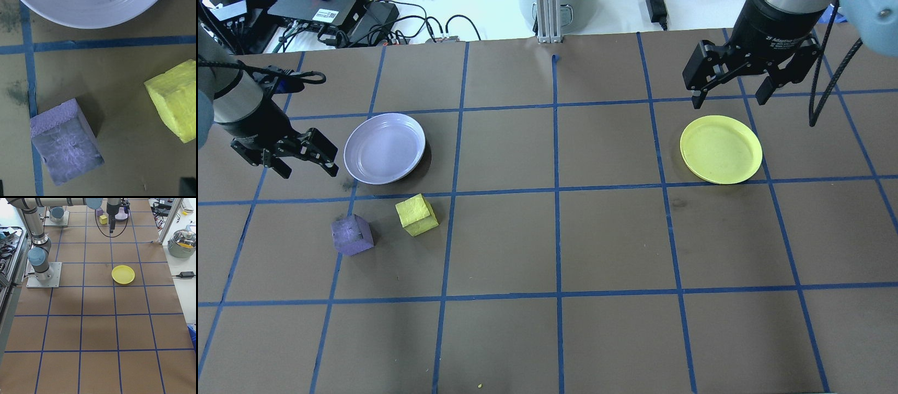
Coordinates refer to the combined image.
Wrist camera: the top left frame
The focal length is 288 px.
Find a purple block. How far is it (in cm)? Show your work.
Pixel: (66, 141)
Opposite edges: (48, 109), (81, 174)
Size in pixels = √((81 − 48)² + (174 − 109)²) = 73 px
True size ≈ 8.2 cm
Depth = focal length × true size / size in pixels = 288 × 8.2 / 73 = 32.4 cm
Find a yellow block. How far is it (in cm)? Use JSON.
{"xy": [190, 99], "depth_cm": 28.8}
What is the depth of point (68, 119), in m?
0.292
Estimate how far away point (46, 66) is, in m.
0.333
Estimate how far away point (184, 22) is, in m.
0.327
